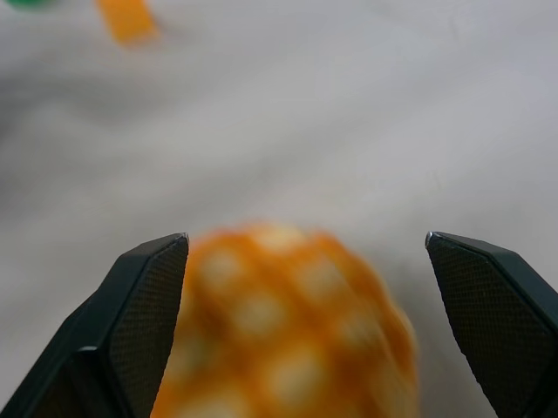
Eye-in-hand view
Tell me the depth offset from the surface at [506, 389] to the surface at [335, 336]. approximately 45 mm
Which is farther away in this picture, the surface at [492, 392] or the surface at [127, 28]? the surface at [127, 28]
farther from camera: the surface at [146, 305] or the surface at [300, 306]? the surface at [300, 306]
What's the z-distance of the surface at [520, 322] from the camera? approximately 64 mm
